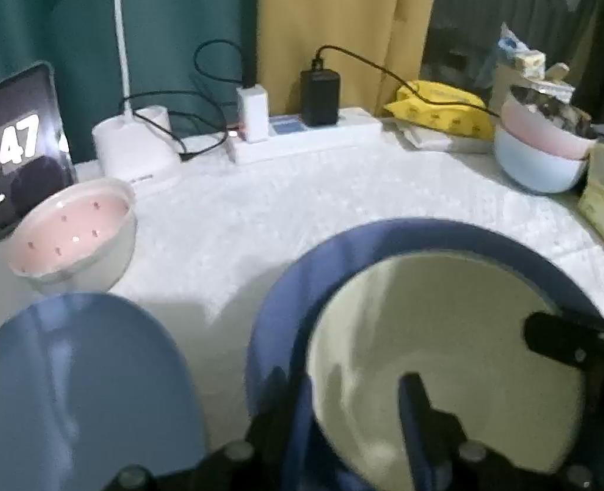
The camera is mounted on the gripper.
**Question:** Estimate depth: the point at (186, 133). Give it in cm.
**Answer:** Around 45.1 centimeters

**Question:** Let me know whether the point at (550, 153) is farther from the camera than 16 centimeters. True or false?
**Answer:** True

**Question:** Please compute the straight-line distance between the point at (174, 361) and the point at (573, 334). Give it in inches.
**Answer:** Around 7.3 inches

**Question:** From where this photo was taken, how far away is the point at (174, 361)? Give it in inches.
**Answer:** Around 6.8 inches

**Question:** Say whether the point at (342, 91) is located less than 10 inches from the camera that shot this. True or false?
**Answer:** False

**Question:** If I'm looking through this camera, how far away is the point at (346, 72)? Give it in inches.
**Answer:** Around 17.2 inches

